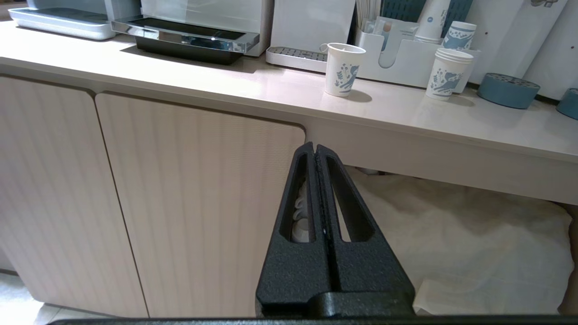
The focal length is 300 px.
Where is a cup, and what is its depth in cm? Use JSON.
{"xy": [452, 61], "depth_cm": 62.1}
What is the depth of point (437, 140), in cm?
52.8
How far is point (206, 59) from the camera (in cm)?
66.6
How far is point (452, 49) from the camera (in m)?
0.688
